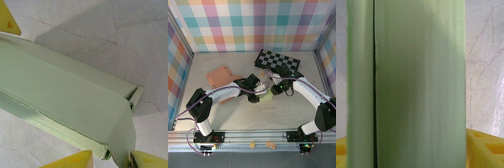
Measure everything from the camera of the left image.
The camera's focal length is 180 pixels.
[request] The box near (56,92): lateral and vertical shift needed to align the TCP in centimeters? A rough figure will do.
[reply] left by 3 cm, up by 4 cm
